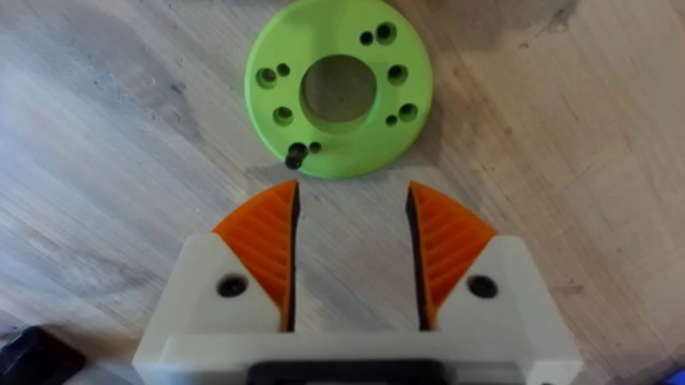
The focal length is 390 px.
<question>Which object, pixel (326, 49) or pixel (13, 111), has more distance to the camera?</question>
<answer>pixel (13, 111)</answer>
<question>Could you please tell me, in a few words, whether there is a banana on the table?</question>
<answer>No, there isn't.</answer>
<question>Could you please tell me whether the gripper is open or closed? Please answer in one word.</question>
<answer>Open</answer>
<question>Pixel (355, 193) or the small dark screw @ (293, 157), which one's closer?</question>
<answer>the small dark screw @ (293, 157)</answer>
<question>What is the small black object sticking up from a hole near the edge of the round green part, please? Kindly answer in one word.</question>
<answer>Screw</answer>
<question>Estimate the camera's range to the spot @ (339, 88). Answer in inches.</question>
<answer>8.1 inches</answer>
